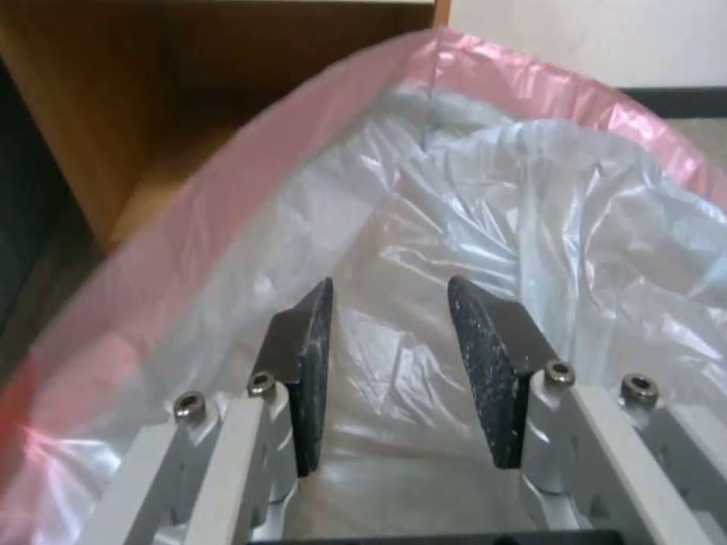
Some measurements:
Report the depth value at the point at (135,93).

Looks like 19.9 in.

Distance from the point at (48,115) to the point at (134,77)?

Roughly 6.1 in.

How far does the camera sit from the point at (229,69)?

About 24.7 in from the camera.

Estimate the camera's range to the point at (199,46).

That's 23.7 in.

